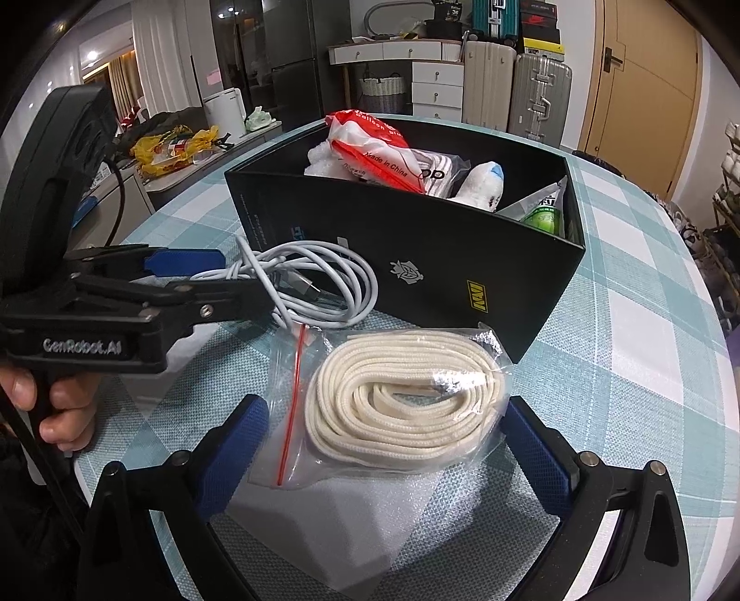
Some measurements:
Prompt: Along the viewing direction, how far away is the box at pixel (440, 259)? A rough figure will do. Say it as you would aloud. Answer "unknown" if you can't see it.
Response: eleven centimetres

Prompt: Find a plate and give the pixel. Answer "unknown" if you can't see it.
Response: unknown

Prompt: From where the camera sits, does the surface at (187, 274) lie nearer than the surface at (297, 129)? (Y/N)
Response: Y

